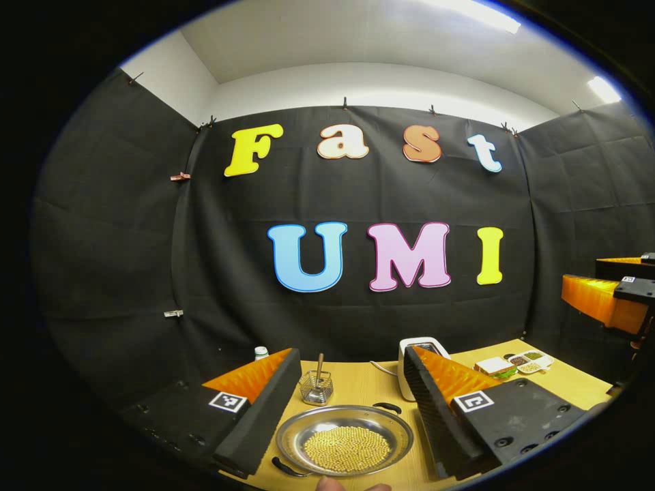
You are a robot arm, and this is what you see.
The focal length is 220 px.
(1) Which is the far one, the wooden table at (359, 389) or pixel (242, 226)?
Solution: Pixel (242, 226).
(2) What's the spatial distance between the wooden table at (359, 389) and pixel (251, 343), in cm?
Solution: About 55.1 cm.
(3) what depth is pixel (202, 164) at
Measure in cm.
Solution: About 97.1 cm.
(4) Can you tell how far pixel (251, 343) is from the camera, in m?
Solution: About 0.893 m.
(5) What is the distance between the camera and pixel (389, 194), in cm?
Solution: About 90.9 cm.
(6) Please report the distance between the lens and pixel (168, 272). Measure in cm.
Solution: About 85.5 cm.
